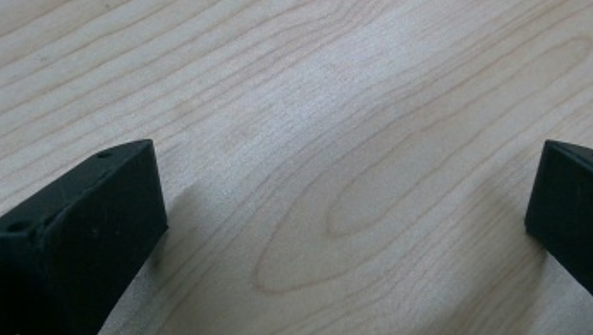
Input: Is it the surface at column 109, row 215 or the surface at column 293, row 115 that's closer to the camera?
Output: the surface at column 109, row 215
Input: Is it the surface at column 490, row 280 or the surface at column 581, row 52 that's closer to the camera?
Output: the surface at column 490, row 280
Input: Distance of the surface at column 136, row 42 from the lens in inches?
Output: roughly 4.6 in
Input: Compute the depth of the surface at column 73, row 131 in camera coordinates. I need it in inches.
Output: roughly 4.2 in
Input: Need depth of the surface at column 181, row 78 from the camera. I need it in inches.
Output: roughly 4.4 in
